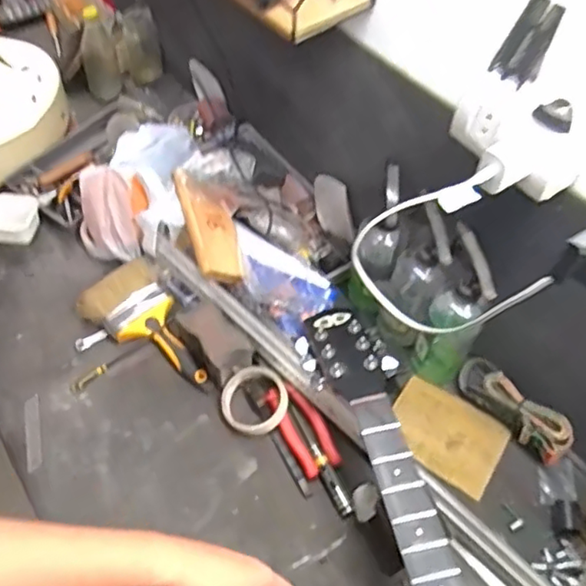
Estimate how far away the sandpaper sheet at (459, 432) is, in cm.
79.5
